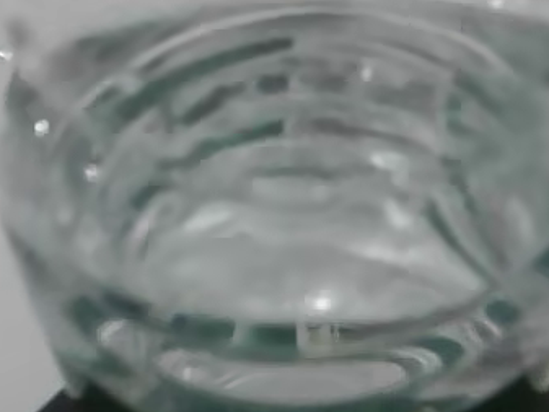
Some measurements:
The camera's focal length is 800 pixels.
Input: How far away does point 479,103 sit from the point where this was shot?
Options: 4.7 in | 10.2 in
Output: 10.2 in
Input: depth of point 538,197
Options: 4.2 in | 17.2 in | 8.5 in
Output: 8.5 in
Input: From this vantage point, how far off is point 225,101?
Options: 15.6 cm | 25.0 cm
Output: 25.0 cm
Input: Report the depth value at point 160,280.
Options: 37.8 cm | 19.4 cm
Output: 19.4 cm
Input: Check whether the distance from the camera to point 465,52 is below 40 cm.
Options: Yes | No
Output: Yes
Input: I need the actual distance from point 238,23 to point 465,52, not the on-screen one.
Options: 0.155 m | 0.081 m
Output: 0.081 m
